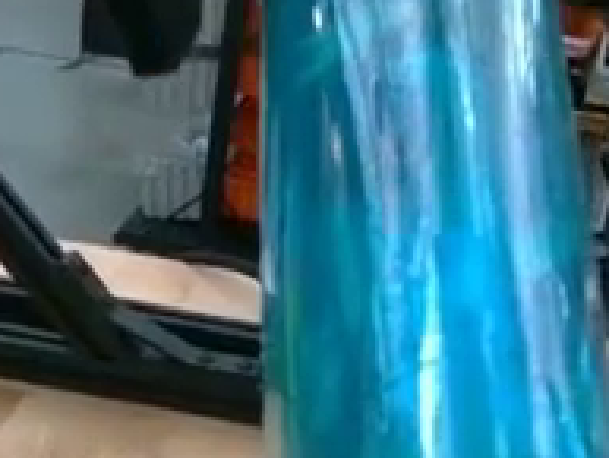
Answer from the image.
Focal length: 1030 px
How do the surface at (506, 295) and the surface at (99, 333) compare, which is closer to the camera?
surface at (506, 295)
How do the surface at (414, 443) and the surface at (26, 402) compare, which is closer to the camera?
surface at (414, 443)
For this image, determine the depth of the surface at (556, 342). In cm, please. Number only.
6.8
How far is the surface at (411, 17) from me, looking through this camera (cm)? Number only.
8.0
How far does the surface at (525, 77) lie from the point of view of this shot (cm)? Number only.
8.0
